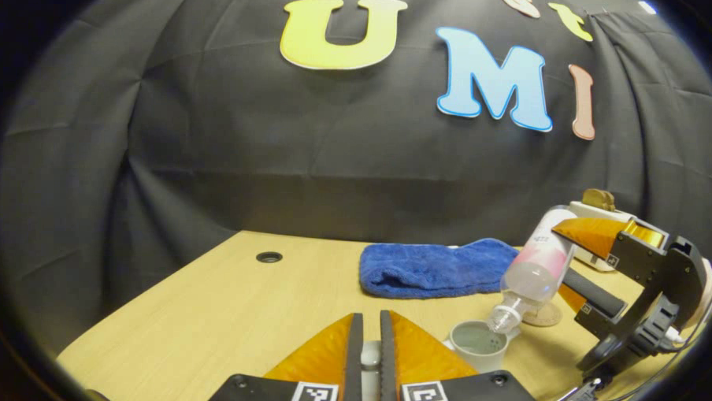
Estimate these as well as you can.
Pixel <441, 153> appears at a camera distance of 59.7 centimetres.
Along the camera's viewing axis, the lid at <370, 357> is 8.9 centimetres out.
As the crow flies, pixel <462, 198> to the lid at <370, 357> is 60.9 centimetres.
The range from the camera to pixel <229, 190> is 61.9 centimetres.
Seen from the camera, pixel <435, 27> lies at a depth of 54.1 centimetres.
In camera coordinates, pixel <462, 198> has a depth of 62.4 centimetres.
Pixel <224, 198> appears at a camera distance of 62.8 centimetres.
